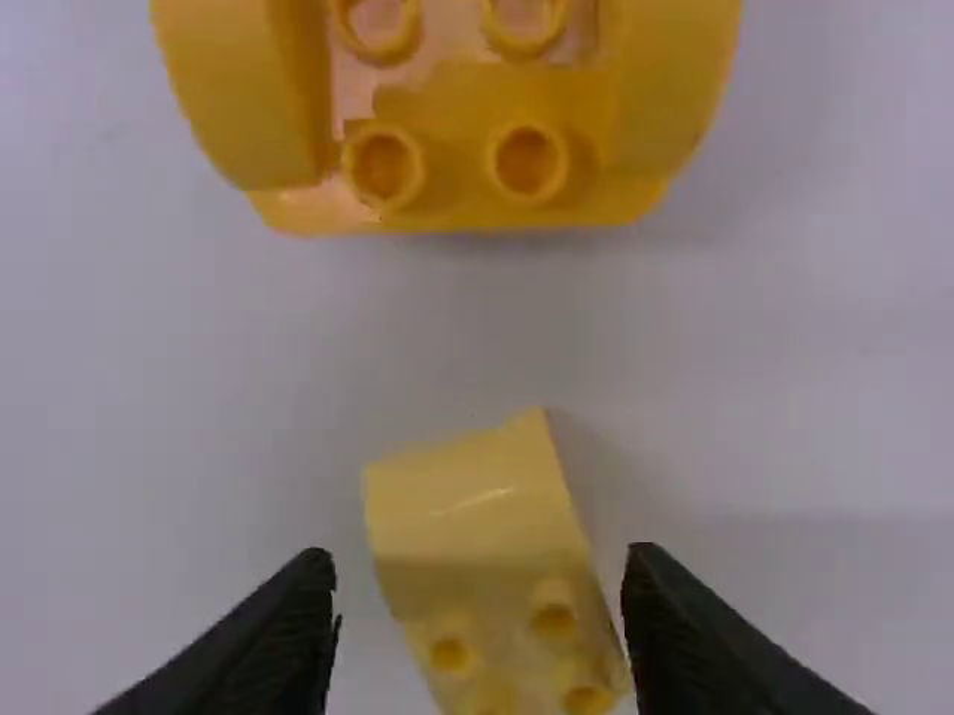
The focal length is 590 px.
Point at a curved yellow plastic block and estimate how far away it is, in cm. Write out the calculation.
Position in the image: (479, 542)
Opposite edges: (395, 618), (587, 555)
Span in pixels = √((587 − 395)² + (618 − 555)²) = 202 px
Actual span ≈ 2.9 cm
Depth = focal length × actual span / span in pixels = 590 × 2.9 / 202 = 8.5 cm
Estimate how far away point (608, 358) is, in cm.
9.6
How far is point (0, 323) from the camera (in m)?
0.094
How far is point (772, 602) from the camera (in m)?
0.112
